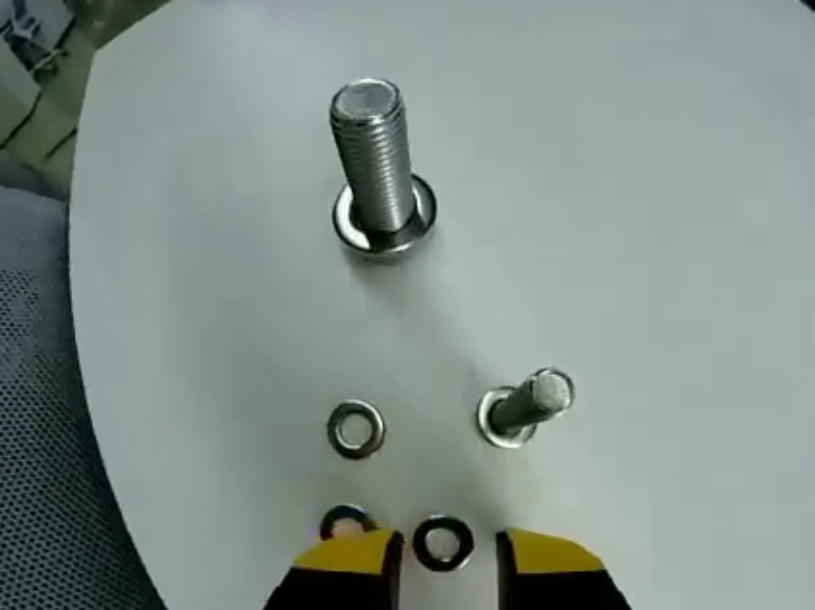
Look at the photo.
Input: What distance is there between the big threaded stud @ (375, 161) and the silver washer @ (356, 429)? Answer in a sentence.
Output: My estimate is 0.085 m.
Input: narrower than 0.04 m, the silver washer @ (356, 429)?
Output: yes
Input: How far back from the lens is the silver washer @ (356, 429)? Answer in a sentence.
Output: That's 0.134 m.
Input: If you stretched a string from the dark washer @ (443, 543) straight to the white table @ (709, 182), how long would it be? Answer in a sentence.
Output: I get 0.208 m.
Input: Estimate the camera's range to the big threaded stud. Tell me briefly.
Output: Approximately 0.101 m.
